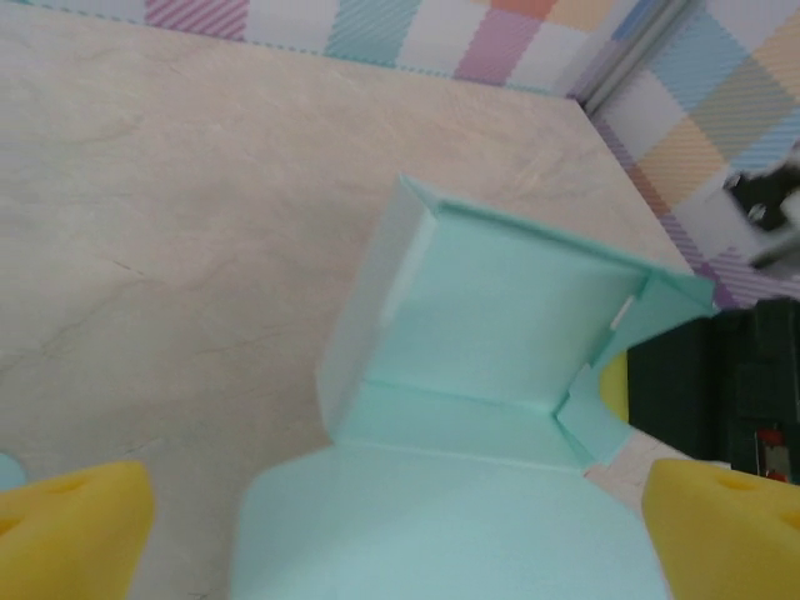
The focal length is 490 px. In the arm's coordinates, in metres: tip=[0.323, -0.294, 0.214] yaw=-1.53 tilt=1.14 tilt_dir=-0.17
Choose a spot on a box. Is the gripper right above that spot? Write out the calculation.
Box: at (500, 314)
Spot straight below the gripper: (229, 596)
Error right in the picture ≈ 0.087 m
Error up in the picture ≈ 0.110 m
Picture right, in the arm's axes = (cos(yaw), sin(yaw)) = (cos(-1.53), sin(-1.53)) = (0.041, -0.999)
Picture up, in the arm's axes = (-sin(yaw), cos(yaw)) = (0.999, 0.041)
Move = error right × picture right + error up × picture up = 0.087 × (0.041, -0.999) + 0.110 × (0.999, 0.041) = (0.113, -0.082) m
New position = tip + move = (0.323, -0.294) + (0.113, -0.082) = (0.436, -0.376) m
Distance to move = √(0.113² + (-0.082)²) = 0.140 m
Lined up (within 0.02 m)? 0.140 ≥ 0.02, so no
